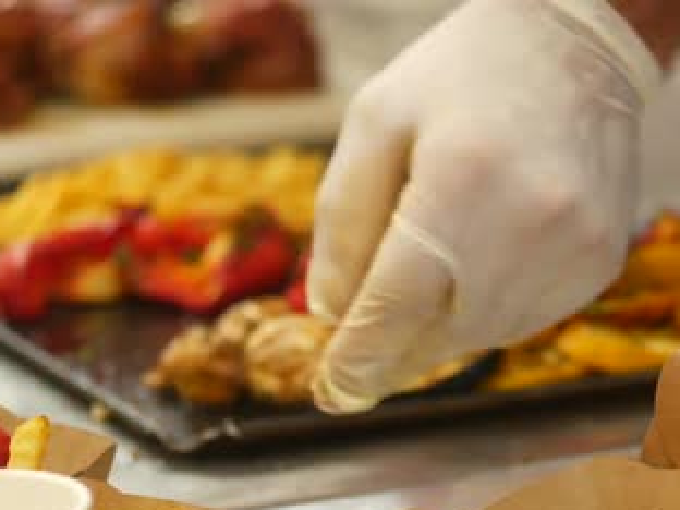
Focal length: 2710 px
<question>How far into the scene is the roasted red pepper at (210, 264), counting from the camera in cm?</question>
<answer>About 121.1 centimeters.</answer>
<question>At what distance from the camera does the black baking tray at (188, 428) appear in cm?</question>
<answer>About 104.5 centimeters.</answer>
